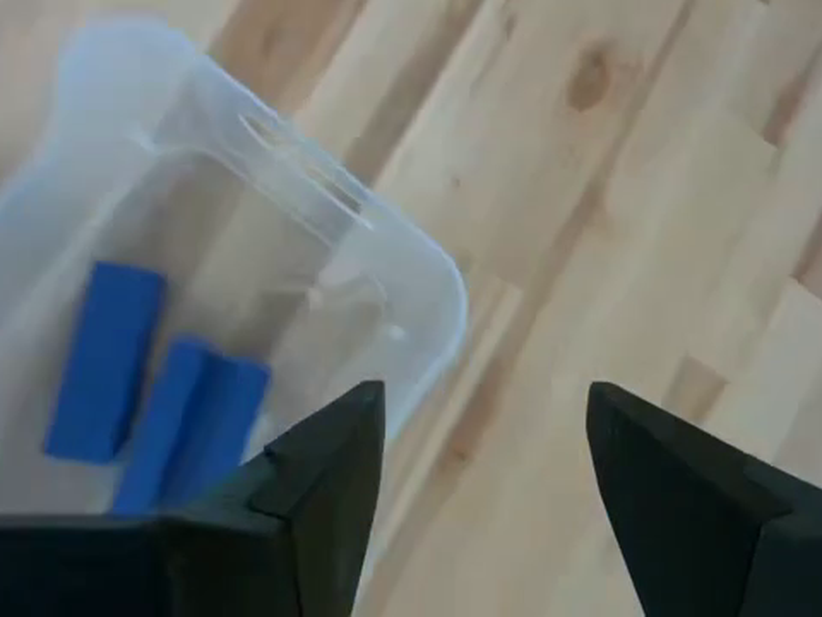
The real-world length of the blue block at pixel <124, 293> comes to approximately 7.4 centimetres.
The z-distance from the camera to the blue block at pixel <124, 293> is 20.8 centimetres.
